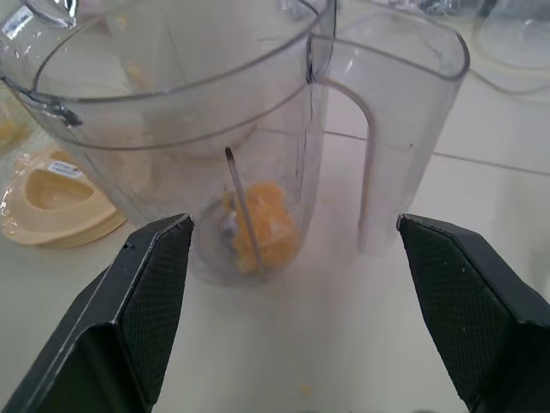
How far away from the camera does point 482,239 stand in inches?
2.90

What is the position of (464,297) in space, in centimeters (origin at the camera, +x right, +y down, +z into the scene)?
(3.9, 1.9, 6.8)

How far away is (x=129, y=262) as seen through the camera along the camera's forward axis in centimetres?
6.8

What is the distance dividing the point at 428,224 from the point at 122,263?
0.237ft

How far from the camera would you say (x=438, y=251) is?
3.09 inches

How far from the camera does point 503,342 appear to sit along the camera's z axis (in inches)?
2.29

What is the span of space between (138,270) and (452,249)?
0.07 meters

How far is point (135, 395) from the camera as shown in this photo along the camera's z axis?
0.203ft

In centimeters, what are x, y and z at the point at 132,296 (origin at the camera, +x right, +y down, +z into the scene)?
(-2.5, 1.6, 6.1)

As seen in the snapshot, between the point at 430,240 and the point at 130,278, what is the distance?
0.07 m

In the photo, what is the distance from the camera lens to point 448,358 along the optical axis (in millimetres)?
75

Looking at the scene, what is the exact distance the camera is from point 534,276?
0.649ft

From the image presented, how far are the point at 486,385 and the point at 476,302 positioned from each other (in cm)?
1.5

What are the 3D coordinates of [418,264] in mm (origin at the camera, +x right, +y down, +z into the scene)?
(39, 16, 90)

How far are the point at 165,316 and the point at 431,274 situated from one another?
63 millimetres

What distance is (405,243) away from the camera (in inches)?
3.90

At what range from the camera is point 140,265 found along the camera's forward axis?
66mm

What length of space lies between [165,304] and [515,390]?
0.225 ft
